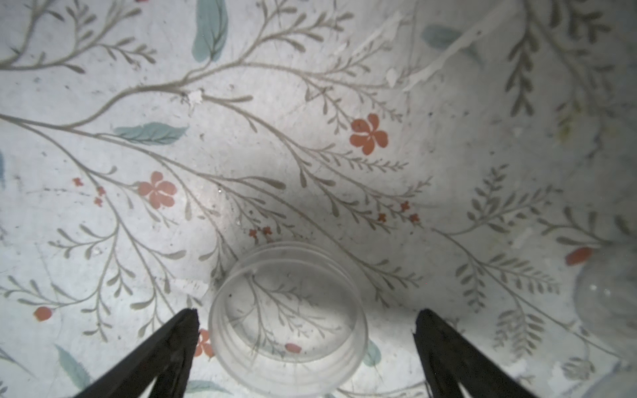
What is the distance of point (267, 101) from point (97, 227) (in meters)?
0.091

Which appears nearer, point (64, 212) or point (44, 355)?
point (64, 212)

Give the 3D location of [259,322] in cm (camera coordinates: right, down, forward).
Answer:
(-2.4, 5.7, 10.8)

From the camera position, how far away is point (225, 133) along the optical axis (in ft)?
0.284

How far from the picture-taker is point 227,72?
8.1cm

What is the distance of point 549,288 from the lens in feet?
0.321

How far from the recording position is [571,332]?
0.337 ft

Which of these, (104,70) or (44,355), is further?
(44,355)

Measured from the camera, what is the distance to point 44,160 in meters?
0.092

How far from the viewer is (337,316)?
105mm

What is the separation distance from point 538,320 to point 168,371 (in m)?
0.158

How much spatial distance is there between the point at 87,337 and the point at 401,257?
16.0cm

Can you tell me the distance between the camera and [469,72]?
0.078 meters

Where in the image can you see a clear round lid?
(288,316)

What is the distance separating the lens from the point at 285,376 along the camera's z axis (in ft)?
0.378

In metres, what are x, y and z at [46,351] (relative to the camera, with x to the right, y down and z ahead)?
(-0.137, 0.076, 0.117)

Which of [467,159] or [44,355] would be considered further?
[44,355]

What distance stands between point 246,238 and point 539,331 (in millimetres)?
141
